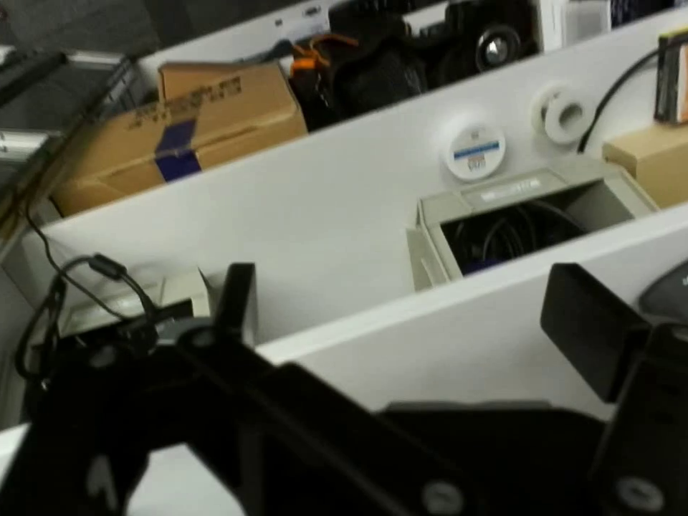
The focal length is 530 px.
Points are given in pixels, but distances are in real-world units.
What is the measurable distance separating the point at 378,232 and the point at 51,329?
0.397 meters

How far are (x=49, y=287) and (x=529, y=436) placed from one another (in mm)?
661

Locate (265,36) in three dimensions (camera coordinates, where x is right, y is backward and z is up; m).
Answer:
(-0.197, -1.308, 0.554)

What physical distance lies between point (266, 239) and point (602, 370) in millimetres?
517

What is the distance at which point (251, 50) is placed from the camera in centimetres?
131.5

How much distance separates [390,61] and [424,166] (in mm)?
253

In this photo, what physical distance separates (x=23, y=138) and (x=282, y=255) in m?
0.399

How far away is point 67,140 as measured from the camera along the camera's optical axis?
2.397 ft

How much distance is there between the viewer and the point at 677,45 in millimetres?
578

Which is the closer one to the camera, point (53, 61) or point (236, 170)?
point (236, 170)

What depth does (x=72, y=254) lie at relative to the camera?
60.2 cm

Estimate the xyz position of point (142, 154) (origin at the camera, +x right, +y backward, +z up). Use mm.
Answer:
(-275, -706, 142)

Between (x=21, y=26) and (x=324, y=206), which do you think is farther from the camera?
(x=21, y=26)

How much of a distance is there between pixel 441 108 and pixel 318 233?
7.82 inches

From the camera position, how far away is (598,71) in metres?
0.598

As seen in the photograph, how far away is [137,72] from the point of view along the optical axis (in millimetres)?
1231

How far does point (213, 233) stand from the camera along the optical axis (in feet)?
2.000

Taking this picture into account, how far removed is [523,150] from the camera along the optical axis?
62.5 centimetres

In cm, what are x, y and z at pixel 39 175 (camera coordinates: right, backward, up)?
(-37.6, -63.0, 10.2)

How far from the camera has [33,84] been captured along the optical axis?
39.13 inches
